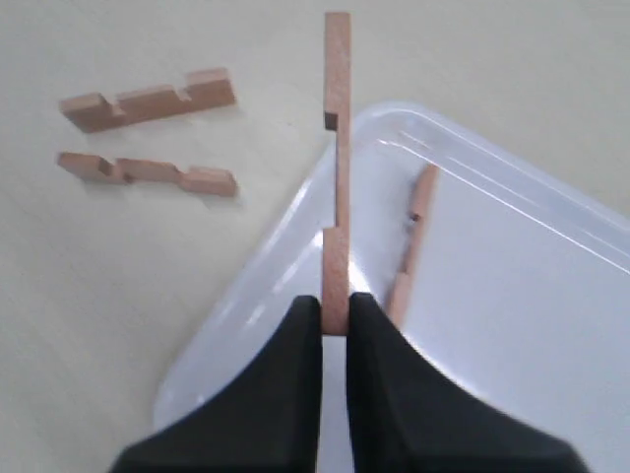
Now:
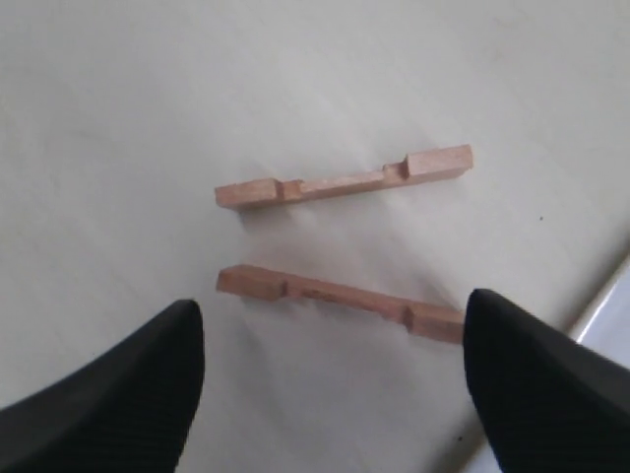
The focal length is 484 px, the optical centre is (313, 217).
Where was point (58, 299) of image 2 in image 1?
out of view
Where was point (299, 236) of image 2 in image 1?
[129, 147]
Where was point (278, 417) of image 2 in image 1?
[113, 272]
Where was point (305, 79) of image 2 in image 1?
[133, 47]
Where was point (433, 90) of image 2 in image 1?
[218, 50]
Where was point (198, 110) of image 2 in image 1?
[57, 70]
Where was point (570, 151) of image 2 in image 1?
[306, 83]
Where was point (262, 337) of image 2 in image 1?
[102, 217]
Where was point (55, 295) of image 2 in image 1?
out of view
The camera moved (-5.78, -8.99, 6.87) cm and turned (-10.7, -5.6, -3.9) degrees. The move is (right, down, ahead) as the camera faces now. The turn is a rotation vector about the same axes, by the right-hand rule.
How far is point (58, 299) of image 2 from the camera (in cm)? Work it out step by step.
Same point in image 1: out of view, so can't triangulate
Depth ≈ 17.1 cm
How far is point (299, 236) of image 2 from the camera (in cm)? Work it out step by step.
Same point in image 1: (129, 147)
Lens distortion: small
Without the rotation = (129, 147) rotated by (10.7, 5.6, 3.9) degrees = (182, 44)
Parallax in y = 44 − 236 = -192 px
Pixels from centre = 44 − 217 = -173 px
Depth = (focal length × move down − pixels from centre × move ahead) / parallax = (484 × (-8.99) − (-173) × 6.87) / (-192) = (-4351.16 − (-1188.51)) / (-192) = -3162.65 / (-192) = 16.5 cm
